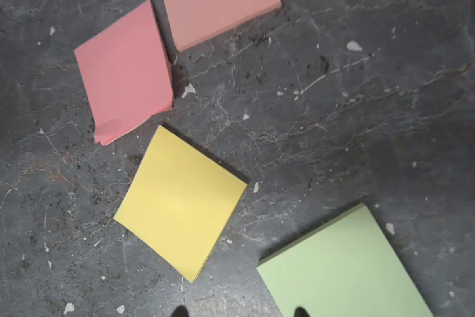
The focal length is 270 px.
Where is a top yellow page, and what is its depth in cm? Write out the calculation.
Location: (184, 193)
Edges: (152, 248), (204, 154)
Span in pixels = √((204 - 152)² + (248 - 154)²) = 107 px
Physical span ≈ 7.8 cm
Distance = focal length × physical span / span in pixels = 270 × 7.8 / 107 = 19.7 cm
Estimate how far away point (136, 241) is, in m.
0.209
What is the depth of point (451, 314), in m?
0.156
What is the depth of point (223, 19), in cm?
18.0
